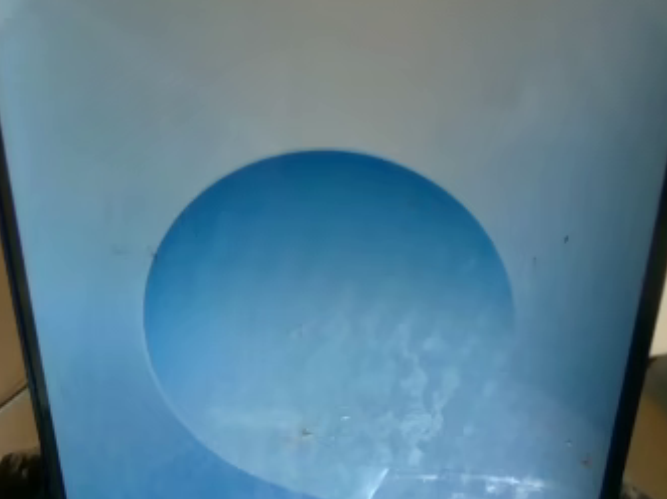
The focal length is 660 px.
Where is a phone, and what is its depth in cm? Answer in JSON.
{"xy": [341, 123], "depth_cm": 6.4}
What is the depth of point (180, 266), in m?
0.07
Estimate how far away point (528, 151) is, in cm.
6.5
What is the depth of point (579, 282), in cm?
7.0
